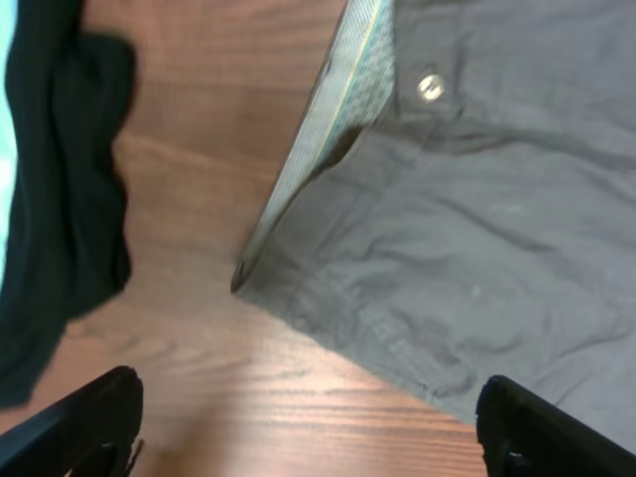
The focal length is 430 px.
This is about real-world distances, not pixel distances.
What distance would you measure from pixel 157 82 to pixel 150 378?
23.9 centimetres

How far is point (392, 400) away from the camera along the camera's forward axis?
369 mm

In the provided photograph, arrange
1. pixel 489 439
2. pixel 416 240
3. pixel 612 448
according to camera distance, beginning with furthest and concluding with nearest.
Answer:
pixel 416 240
pixel 489 439
pixel 612 448

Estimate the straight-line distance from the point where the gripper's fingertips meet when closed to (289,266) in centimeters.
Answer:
23.7

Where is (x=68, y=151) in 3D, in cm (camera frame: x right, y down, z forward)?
(-16.4, -5.7, 27.9)

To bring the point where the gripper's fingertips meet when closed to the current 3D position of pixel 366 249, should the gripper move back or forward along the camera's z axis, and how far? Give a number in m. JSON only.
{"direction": "forward", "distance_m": 0.232}

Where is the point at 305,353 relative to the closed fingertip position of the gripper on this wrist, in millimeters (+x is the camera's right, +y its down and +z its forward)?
(-8, 61, 260)

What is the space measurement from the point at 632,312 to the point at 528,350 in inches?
3.37

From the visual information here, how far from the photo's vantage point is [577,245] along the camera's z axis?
325 mm

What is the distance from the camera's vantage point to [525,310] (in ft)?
1.12

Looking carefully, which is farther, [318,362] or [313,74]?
[318,362]

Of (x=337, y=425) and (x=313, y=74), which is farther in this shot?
(x=337, y=425)

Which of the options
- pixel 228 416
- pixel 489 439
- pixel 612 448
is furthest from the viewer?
pixel 228 416

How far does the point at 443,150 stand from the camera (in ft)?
1.00

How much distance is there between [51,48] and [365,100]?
0.20m

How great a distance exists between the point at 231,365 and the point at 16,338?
172 millimetres

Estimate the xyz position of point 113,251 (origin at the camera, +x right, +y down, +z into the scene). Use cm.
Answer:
(-15.2, 0.9, 31.8)

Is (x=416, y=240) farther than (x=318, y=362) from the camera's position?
No

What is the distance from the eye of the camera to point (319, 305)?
0.34 m

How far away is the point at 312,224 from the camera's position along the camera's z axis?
0.32m

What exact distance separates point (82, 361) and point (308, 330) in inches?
7.59

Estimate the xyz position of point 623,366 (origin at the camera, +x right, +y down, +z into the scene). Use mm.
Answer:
(253, 106, 356)

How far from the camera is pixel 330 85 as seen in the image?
11.49 inches

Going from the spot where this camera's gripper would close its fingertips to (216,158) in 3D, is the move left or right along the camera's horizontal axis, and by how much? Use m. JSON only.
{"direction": "left", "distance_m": 0.070}

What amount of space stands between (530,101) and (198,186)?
0.788ft

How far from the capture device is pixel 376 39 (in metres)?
0.28

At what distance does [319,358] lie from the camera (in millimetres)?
356
